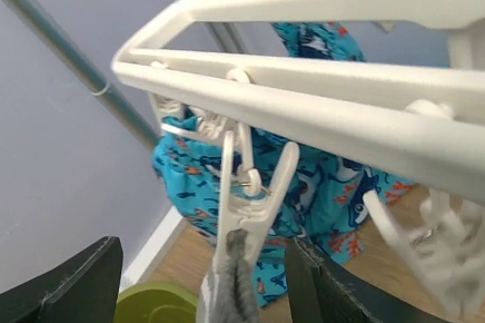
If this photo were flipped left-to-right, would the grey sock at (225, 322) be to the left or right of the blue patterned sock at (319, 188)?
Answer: right
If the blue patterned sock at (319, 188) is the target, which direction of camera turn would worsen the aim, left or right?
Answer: left
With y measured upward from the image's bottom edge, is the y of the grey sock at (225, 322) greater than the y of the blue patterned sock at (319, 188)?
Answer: no
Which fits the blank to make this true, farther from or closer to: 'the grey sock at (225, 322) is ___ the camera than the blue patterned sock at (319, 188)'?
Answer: closer to
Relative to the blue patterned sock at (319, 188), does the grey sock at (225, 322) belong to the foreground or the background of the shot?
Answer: the foreground
